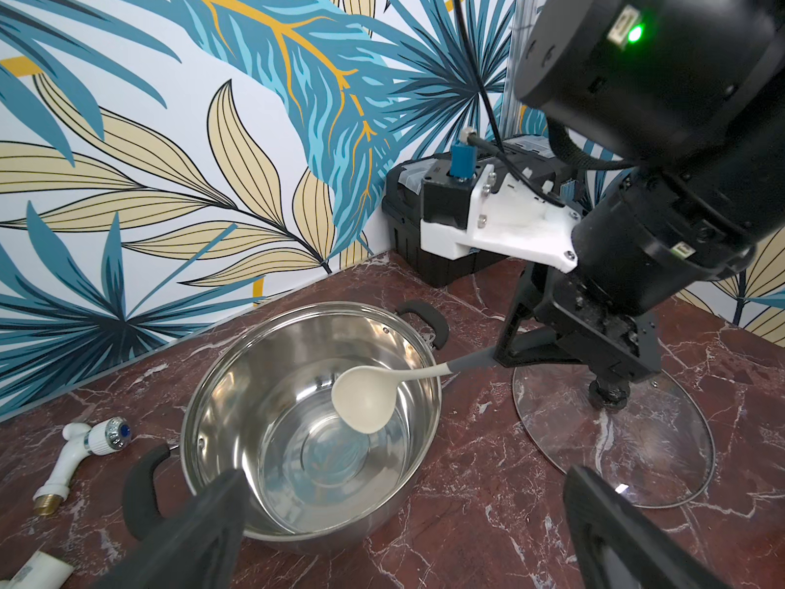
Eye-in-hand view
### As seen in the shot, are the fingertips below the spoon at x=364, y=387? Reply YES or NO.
YES

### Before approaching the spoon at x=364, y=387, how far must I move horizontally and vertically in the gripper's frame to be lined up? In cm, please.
4.6 cm to the left and 17.5 cm down

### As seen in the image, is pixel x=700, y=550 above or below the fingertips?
below

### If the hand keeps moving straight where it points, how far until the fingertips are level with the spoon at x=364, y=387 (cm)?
around 23.2 cm

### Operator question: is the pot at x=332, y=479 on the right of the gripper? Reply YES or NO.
NO

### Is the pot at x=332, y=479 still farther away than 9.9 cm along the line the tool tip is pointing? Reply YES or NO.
YES

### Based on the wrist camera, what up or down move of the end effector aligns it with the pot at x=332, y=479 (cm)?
27.6 cm down

